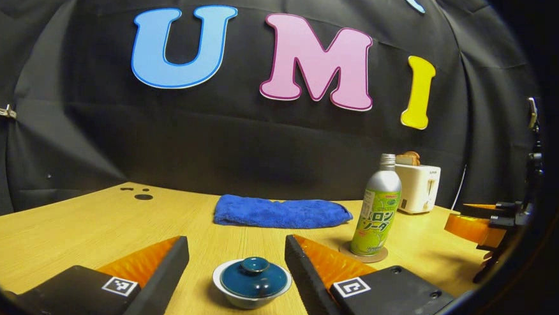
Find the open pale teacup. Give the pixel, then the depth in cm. Open pale teacup not visible
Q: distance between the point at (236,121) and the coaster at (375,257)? Around 49.1cm
